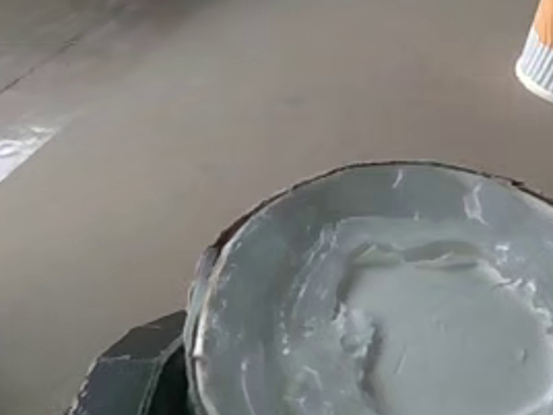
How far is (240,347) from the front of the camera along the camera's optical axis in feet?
0.257

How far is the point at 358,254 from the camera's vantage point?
91mm

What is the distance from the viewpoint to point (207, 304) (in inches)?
3.23

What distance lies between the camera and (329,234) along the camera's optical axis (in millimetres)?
92

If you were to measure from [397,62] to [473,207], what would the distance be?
22.5 cm

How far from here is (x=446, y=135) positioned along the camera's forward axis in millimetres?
271

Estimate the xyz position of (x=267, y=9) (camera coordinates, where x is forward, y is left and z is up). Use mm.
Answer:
(355, 3, 84)

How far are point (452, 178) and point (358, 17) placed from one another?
262 millimetres

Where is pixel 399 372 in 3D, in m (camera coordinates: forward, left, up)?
(0.078, -0.012, -0.016)

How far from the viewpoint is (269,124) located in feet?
0.901

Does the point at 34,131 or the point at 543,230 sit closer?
the point at 543,230

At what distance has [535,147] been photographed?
10.54 inches

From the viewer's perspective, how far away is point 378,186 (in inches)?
3.82

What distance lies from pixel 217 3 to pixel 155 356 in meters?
0.298

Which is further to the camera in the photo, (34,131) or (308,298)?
(34,131)

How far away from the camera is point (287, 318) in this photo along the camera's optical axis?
0.082 m

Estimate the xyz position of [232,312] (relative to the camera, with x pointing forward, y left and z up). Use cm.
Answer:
(8.1, 0.4, -1.1)

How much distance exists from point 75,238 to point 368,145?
97 millimetres

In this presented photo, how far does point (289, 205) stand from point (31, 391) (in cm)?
10.9

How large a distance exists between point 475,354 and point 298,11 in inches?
11.41
